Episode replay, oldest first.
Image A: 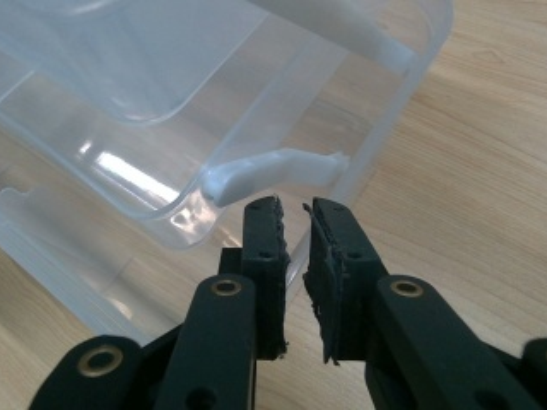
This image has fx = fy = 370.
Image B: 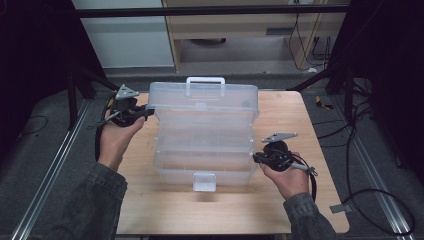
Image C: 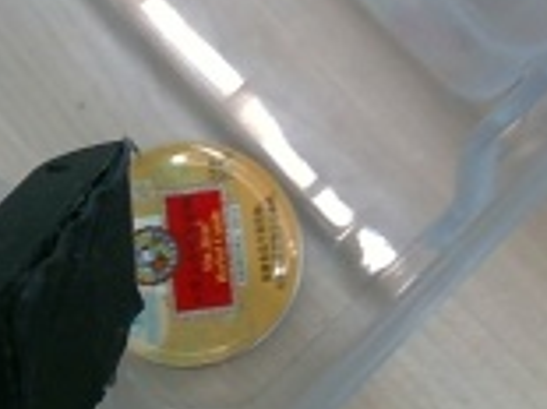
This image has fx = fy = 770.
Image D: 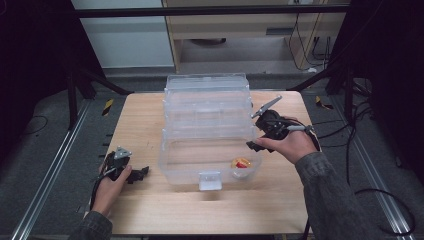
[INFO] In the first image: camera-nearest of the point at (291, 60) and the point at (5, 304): The point at (5, 304).
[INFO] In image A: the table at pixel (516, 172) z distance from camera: 23 centimetres.
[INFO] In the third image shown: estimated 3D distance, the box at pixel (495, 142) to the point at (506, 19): 5 centimetres.
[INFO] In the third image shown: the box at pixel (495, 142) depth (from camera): 27 centimetres.
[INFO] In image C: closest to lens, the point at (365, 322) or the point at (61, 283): The point at (61, 283).
